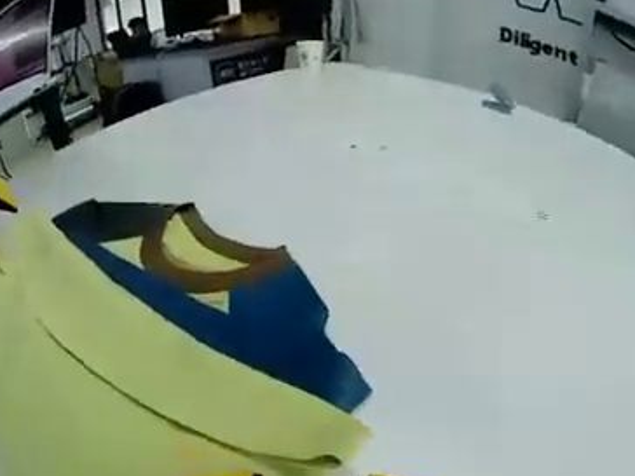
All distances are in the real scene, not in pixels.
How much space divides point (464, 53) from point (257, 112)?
226.5 centimetres

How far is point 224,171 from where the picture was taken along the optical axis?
395 millimetres

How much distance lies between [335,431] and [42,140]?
461.5 cm

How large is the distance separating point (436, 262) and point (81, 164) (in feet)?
1.651

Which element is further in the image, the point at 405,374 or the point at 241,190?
the point at 241,190

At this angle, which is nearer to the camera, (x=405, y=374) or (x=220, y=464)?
(x=220, y=464)

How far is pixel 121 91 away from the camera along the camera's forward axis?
224.9 cm

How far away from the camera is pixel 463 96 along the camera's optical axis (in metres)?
0.745

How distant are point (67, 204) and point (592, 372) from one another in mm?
527

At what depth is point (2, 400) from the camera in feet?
0.515

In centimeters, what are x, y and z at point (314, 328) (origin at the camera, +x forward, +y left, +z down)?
(20.1, 0.1, 5.1)

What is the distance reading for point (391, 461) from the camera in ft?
0.481

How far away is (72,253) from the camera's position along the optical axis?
0.277m

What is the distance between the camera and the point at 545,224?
322 millimetres

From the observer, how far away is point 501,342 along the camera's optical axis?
0.669 feet

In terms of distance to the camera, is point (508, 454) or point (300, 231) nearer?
point (508, 454)

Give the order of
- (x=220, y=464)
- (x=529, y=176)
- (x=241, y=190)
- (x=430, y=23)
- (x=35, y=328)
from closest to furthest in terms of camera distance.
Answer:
(x=220, y=464), (x=35, y=328), (x=241, y=190), (x=529, y=176), (x=430, y=23)

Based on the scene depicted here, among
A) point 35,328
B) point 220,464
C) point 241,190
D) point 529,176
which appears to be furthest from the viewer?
point 529,176

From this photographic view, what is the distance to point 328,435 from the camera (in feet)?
0.485

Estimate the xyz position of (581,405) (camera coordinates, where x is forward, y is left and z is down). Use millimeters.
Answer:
(163, -162, 90)

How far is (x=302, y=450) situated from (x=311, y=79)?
81.2cm

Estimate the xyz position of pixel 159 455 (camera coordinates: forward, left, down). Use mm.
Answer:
(143, 77, 103)

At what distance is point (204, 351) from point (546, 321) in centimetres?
22.7
